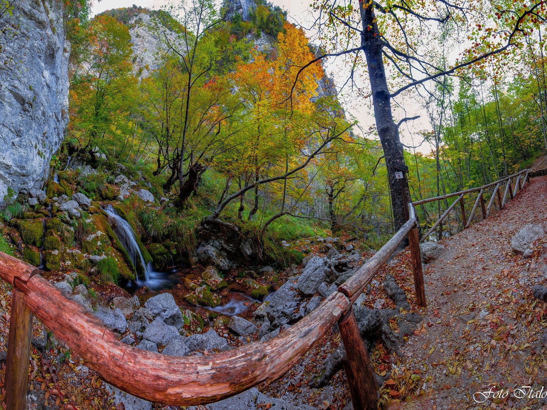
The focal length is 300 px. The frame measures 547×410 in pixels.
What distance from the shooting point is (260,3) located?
153ft

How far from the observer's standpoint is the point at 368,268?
106 inches

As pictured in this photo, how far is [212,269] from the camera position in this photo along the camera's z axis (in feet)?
31.0

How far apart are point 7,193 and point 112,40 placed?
10916 mm

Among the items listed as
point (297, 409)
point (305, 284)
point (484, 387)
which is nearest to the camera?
point (484, 387)

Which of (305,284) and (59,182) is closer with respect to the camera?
(305,284)

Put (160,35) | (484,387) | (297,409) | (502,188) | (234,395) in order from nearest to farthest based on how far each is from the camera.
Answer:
(234,395) → (484,387) → (297,409) → (160,35) → (502,188)

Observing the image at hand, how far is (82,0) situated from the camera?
10891 mm

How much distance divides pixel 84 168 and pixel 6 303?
935 cm

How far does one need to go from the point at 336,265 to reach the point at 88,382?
5.46m

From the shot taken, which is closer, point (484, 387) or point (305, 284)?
point (484, 387)

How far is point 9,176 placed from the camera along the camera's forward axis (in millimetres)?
6636

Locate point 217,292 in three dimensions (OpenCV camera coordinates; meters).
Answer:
(-1.54, 2.46, 8.62)

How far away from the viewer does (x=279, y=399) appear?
3808 mm

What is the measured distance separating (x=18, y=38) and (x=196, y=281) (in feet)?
21.9

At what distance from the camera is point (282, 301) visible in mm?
7132

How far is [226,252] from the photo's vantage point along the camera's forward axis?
34.1 feet

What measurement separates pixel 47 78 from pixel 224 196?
24.7ft

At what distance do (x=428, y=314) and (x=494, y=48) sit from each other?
5237 millimetres

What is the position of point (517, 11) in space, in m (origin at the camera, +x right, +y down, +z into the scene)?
(4.67, -3.70, 5.50)

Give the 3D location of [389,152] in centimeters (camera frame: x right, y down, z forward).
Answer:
(242, -109, 614)

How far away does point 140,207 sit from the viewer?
34.6 feet
